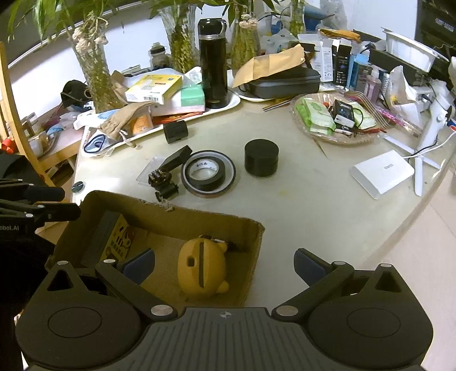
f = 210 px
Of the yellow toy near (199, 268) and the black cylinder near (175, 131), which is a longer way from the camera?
The black cylinder
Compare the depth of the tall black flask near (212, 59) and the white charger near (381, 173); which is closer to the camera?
The white charger
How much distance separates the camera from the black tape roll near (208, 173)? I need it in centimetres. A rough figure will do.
About 37 centimetres
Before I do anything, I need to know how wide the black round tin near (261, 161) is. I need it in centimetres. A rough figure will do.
About 6 centimetres
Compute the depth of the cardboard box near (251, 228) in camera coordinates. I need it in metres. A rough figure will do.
About 0.22 metres
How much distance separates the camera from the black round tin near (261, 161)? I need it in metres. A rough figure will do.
About 0.33 metres
